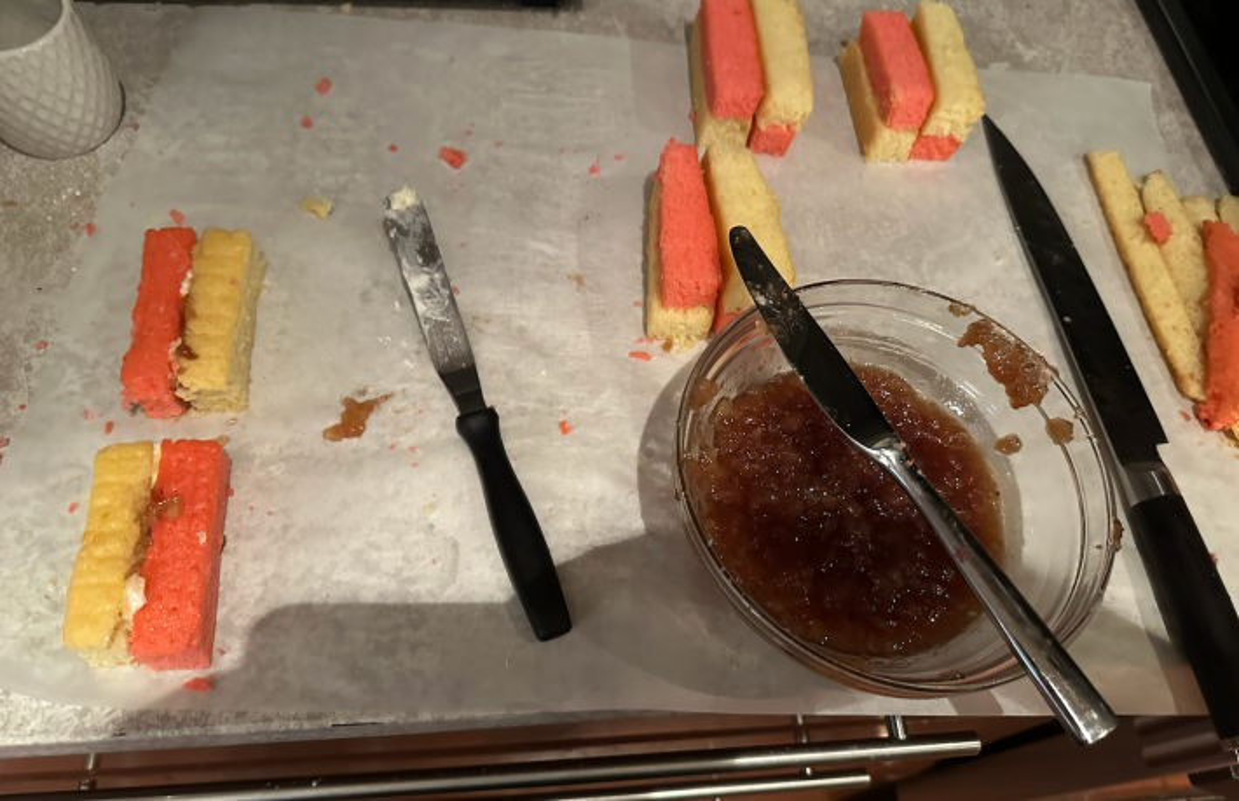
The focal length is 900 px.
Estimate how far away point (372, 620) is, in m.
0.37
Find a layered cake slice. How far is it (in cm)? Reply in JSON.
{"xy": [182, 557], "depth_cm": 35.2}
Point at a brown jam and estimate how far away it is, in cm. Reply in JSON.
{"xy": [843, 517], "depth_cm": 35.2}
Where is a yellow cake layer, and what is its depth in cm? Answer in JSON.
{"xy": [1149, 273], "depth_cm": 47.5}
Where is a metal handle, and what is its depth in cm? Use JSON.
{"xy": [1009, 609], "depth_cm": 29.2}
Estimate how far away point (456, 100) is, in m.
0.49
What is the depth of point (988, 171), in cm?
50.8
